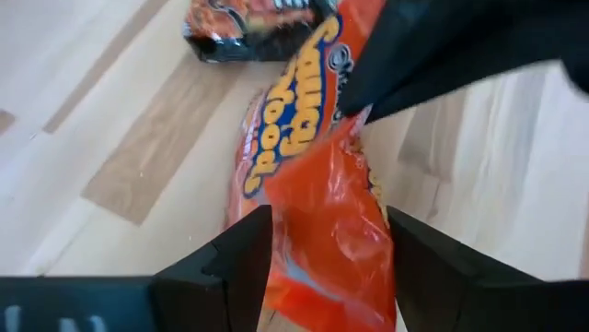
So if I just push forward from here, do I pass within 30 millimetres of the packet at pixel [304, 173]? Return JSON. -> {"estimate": true}
